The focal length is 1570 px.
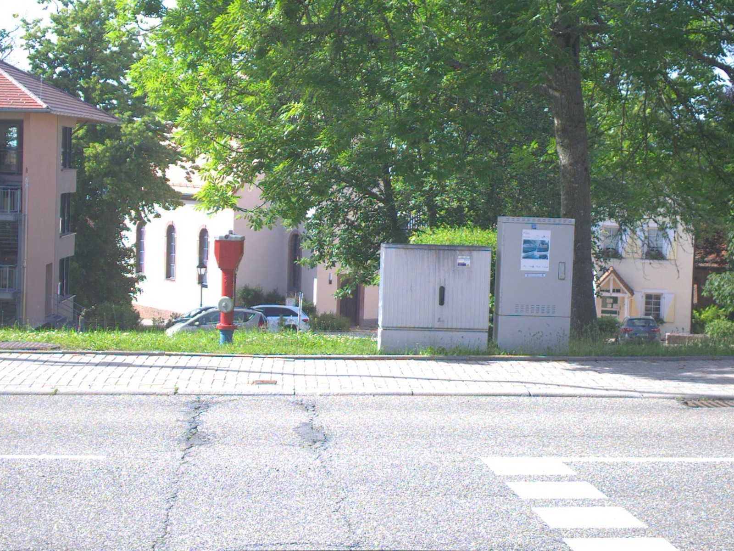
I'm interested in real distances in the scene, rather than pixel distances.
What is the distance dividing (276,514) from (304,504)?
0.43m

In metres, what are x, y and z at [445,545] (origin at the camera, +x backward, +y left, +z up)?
(-7.62, -0.38, -1.30)

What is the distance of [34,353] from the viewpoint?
1532 centimetres

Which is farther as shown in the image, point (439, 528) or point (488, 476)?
point (488, 476)

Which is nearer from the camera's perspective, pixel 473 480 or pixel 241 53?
pixel 473 480

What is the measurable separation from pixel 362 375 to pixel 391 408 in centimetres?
182

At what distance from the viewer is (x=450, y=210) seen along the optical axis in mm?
29555

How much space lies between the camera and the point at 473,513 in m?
8.32

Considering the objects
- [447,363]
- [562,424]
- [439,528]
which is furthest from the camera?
[447,363]

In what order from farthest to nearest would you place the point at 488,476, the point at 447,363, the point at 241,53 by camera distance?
the point at 241,53
the point at 447,363
the point at 488,476

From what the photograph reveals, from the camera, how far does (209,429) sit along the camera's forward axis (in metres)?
11.3

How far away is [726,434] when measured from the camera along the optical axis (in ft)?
37.9

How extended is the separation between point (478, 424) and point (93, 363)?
464 centimetres

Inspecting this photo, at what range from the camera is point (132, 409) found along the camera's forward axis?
12453 millimetres

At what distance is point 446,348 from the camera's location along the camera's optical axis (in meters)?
16.1

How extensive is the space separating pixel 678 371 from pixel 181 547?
28.8 feet

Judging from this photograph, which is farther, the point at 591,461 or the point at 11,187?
the point at 11,187

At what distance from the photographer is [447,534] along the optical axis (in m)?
7.90

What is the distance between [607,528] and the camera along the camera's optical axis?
8075 millimetres

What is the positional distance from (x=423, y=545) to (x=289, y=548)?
651mm

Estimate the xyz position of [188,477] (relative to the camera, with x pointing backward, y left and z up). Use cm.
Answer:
(-940, 107, -120)

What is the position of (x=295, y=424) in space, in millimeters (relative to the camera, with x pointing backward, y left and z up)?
(-11638, 530, -1099)

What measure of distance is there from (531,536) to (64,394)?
6.31 meters
